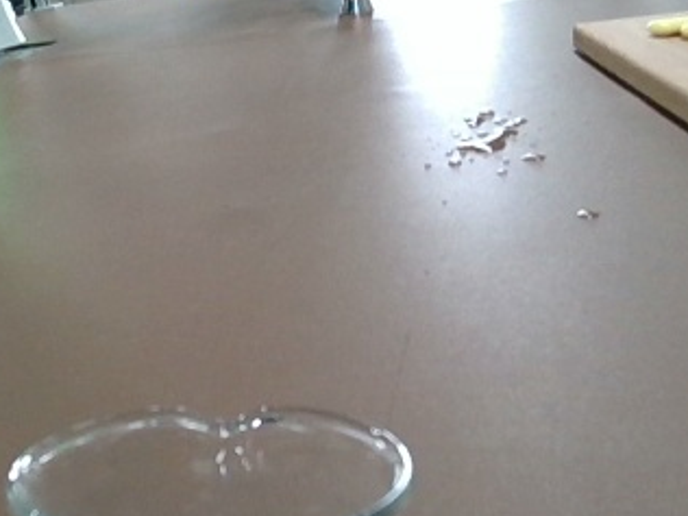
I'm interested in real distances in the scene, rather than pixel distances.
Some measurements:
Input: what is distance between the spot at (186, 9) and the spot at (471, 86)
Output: 83.6cm
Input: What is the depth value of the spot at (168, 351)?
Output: 28.3cm
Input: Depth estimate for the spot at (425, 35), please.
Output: 78.8cm
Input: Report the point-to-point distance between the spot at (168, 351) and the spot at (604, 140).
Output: 26.2cm
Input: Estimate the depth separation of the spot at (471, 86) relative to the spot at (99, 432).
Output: 43.2cm
